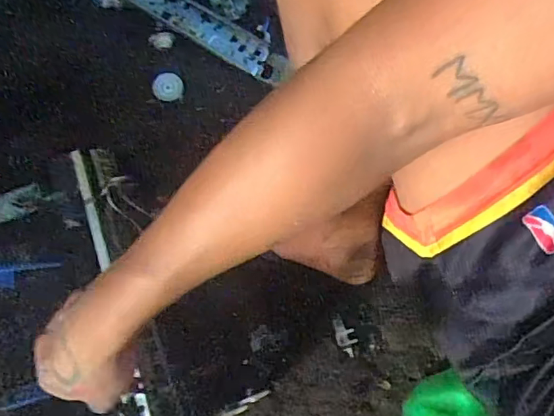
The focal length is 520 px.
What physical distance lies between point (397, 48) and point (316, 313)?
0.495 m

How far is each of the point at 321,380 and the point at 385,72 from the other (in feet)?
1.659

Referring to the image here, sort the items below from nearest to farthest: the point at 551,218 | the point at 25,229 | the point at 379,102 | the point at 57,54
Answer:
the point at 379,102, the point at 551,218, the point at 25,229, the point at 57,54

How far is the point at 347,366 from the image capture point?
2.140 ft

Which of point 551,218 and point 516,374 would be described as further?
point 516,374

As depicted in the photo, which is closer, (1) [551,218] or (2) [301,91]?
(2) [301,91]

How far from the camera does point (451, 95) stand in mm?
216

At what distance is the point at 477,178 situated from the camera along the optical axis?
321mm

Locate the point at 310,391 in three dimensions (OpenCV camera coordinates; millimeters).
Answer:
(41, 229, 641)

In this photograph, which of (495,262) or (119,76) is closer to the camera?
(495,262)

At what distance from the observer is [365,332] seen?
0.664 metres

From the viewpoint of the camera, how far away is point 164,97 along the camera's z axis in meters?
0.837

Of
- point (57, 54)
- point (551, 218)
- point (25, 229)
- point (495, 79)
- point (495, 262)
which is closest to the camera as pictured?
point (495, 79)

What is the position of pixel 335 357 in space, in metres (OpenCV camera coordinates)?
(0.074, 0.191, 0.657)

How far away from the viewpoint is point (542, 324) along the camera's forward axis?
349 mm

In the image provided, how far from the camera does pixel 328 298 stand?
0.672m

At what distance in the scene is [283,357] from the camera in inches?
25.84

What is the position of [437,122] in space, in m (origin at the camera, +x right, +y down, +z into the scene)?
(0.073, -0.039, 0.234)

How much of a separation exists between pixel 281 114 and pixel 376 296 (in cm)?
46.5

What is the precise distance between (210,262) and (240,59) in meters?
0.585

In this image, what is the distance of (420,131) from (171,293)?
0.170 m

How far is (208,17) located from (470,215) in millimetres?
637

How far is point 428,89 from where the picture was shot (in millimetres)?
218
